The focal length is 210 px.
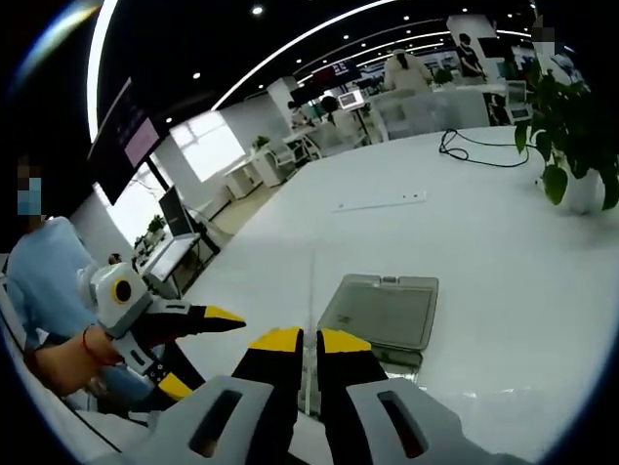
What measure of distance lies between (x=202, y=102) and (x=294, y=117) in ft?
8.55

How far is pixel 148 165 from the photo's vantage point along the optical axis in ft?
2.40

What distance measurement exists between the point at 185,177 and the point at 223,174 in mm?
1024

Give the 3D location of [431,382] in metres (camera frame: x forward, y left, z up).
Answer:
(0.170, -0.150, -0.184)

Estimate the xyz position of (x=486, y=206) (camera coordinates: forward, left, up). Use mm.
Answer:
(324, -385, 59)

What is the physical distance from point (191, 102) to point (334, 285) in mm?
5404

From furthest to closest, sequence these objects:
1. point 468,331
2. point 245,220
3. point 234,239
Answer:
point 245,220, point 234,239, point 468,331

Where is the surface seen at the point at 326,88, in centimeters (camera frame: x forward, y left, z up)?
(225.3, -22.3, 191.4)

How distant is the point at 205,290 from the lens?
610 millimetres

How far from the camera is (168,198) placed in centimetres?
79.8

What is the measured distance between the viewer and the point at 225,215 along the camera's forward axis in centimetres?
441.8

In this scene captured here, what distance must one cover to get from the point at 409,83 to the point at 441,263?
2.11 meters

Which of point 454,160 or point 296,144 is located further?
point 296,144

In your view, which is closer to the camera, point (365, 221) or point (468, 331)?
point (468, 331)

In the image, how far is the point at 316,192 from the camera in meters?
0.80

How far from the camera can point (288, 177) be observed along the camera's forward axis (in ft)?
12.91

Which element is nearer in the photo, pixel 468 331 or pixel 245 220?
pixel 468 331

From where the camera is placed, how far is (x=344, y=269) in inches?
16.15

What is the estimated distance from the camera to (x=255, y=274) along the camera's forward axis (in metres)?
0.55

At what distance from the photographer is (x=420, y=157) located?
641mm

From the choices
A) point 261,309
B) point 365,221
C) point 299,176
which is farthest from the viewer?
point 299,176

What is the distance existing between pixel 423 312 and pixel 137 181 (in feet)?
17.17

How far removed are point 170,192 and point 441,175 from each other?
103.9 cm
